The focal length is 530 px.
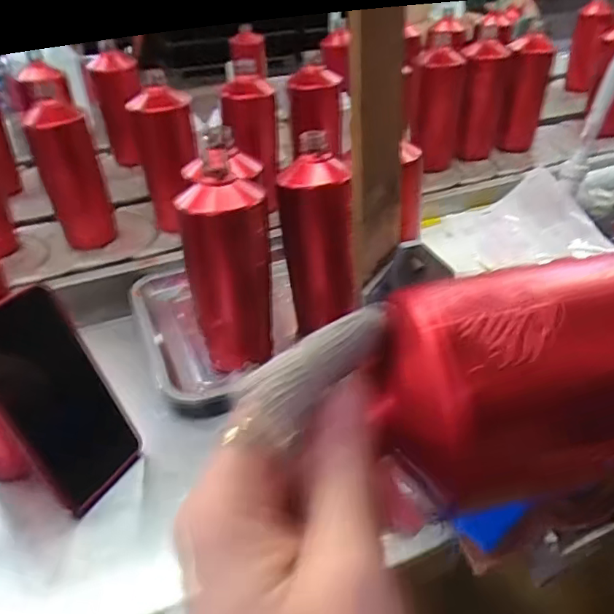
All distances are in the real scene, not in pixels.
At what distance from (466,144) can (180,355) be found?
0.69 metres

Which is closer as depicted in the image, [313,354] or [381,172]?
[313,354]

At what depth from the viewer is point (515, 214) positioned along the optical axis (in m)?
0.84

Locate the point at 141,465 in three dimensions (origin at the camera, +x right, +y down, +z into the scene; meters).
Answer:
(-0.140, 0.134, 0.448)

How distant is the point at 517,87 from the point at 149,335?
80.9 cm

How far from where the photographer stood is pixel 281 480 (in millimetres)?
158

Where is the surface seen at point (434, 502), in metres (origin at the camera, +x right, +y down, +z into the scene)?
(0.041, 0.063, 0.171)

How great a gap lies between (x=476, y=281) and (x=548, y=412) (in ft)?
0.18

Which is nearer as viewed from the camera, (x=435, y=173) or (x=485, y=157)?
(x=435, y=173)

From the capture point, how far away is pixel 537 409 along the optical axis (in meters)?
0.17

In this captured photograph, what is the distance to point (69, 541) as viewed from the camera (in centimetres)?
40.1

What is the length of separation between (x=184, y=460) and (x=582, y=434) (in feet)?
1.18

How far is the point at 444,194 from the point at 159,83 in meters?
0.47

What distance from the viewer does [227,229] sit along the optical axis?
45.8cm

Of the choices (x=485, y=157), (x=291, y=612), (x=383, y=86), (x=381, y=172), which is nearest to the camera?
(x=291, y=612)

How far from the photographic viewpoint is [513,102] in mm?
985

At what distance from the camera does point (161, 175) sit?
0.69 metres

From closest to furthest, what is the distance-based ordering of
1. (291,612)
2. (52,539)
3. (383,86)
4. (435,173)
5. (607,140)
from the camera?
1. (291,612)
2. (52,539)
3. (383,86)
4. (435,173)
5. (607,140)

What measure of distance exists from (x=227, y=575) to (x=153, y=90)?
67.3 centimetres

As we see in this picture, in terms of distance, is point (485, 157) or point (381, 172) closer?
point (381, 172)

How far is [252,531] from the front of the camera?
14.6 cm

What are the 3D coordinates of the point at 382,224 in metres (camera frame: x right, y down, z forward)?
(0.067, -0.073, 0.468)

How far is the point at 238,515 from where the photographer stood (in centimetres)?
14.7
